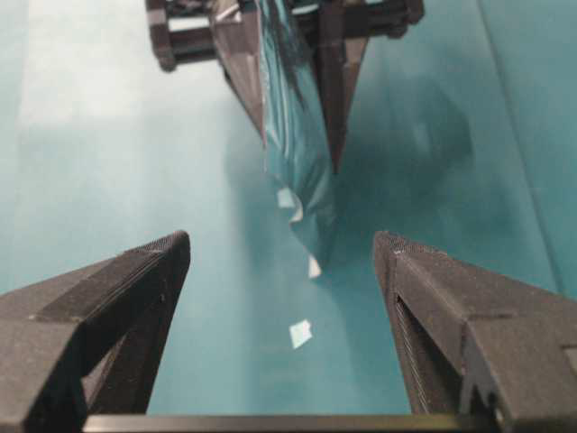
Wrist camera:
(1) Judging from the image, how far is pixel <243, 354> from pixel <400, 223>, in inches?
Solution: 4.0 inches
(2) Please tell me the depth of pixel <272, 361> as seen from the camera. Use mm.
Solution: 276 millimeters
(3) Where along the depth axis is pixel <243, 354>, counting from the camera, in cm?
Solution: 27.9 centimeters
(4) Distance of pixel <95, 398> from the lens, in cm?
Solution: 11.2 centimeters
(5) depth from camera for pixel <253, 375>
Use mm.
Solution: 275 millimeters
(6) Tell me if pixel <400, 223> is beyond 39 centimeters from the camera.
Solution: no
